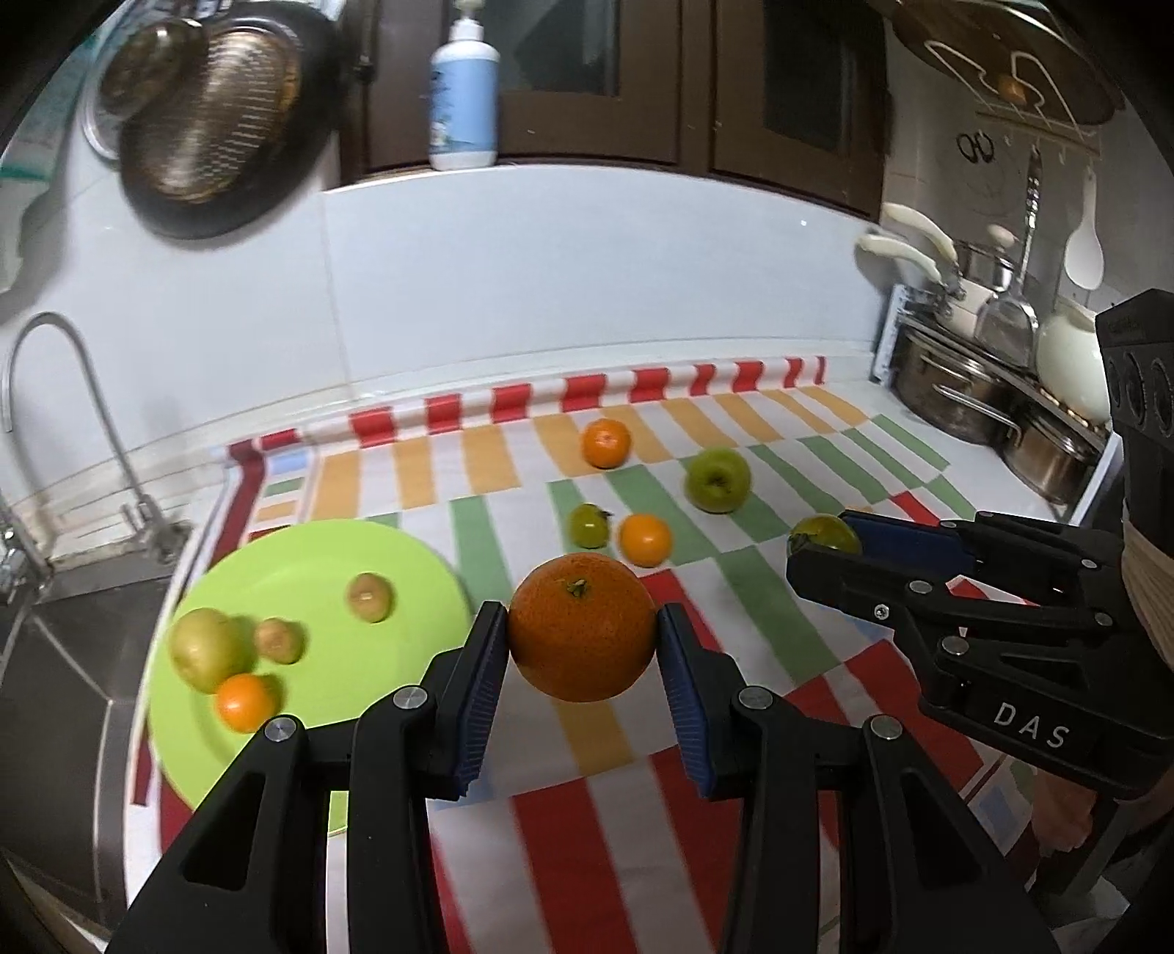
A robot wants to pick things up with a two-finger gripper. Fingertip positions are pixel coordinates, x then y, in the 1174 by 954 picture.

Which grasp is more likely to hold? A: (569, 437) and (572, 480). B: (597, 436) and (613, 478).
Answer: B

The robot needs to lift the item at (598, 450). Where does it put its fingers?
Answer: [[565, 457], [644, 452]]

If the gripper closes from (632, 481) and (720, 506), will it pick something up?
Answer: No

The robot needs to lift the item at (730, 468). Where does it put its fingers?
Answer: [[676, 477], [757, 507]]

